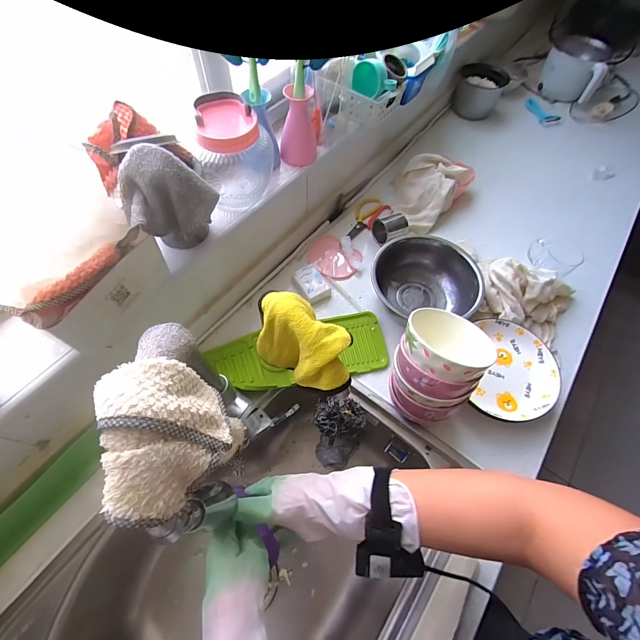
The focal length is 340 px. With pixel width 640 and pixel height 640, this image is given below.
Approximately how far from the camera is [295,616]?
0.603m

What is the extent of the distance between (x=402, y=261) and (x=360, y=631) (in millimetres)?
644

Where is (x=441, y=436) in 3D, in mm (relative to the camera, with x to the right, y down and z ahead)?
(197, 189, 551)

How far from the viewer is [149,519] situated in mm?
219

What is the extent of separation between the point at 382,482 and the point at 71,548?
451 mm

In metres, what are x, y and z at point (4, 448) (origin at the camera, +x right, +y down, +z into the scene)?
(-0.393, 0.161, 0.423)

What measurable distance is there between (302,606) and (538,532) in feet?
1.750

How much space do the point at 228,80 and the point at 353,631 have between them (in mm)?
929

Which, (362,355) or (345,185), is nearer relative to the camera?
(362,355)

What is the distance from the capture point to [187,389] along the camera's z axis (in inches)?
10.58

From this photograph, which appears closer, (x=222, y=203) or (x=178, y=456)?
(x=178, y=456)

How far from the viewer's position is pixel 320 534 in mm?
362

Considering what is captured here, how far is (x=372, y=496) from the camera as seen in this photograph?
33.7cm

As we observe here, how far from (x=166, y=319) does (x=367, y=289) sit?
1.243 feet

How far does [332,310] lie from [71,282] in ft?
1.415

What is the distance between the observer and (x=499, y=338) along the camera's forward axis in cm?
62.1

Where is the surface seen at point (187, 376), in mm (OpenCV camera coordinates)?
(-106, 45, 271)

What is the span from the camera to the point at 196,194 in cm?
42.7

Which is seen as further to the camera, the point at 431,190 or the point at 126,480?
the point at 431,190

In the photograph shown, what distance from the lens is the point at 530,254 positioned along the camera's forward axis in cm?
70.9

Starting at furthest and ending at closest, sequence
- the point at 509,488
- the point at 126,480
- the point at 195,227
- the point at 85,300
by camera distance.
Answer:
the point at 195,227 → the point at 85,300 → the point at 509,488 → the point at 126,480

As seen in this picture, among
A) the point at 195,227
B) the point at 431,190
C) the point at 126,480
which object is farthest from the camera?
the point at 431,190

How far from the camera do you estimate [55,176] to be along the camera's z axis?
586 millimetres
